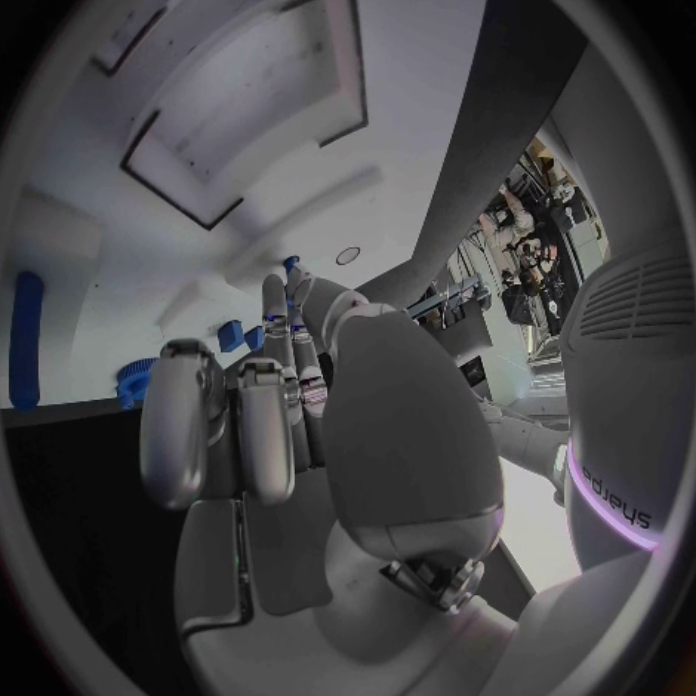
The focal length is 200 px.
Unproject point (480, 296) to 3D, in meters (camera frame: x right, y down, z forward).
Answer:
(1.109, -0.342, 1.444)

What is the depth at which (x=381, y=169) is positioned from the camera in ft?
0.33

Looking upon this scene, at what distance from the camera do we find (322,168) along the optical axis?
0.08 meters

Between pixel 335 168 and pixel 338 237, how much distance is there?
51 mm

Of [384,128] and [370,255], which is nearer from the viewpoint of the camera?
[384,128]

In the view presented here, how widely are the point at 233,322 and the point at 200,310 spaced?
3.6cm

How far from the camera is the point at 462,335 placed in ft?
4.33

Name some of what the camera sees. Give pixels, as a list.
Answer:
- board (83,174)

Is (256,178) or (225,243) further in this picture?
(225,243)

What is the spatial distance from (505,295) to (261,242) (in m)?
3.31

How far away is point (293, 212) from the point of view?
10.0 cm

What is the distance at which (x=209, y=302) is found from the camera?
12.6 centimetres

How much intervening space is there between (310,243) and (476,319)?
1540 mm

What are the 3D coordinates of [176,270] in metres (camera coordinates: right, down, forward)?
(-0.097, -0.036, 0.086)

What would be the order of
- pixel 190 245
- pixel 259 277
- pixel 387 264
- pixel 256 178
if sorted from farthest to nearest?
pixel 387 264 > pixel 259 277 > pixel 190 245 > pixel 256 178

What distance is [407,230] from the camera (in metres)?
0.18

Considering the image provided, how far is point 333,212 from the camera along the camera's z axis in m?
0.11

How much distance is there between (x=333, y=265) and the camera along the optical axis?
0.17 metres
